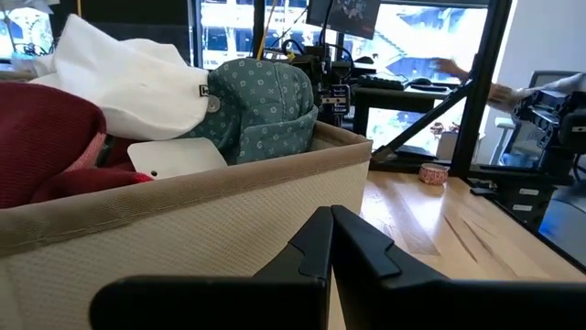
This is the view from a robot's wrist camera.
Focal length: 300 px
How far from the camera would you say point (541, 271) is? 380 millimeters
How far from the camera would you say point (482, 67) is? 661 millimeters
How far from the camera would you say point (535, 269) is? 382 millimeters
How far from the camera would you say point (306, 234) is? 78 millimeters
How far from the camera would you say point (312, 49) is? 567 millimeters
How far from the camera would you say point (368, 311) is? 61 millimeters
